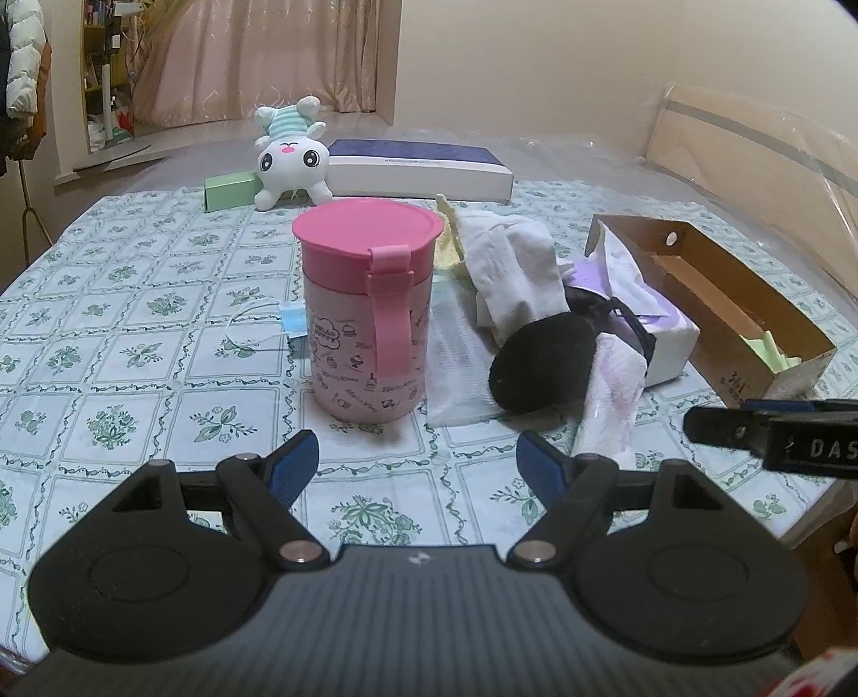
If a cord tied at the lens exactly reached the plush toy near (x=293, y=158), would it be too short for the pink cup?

No

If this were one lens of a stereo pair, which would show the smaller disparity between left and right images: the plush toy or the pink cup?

The plush toy

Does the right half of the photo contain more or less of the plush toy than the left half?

Less

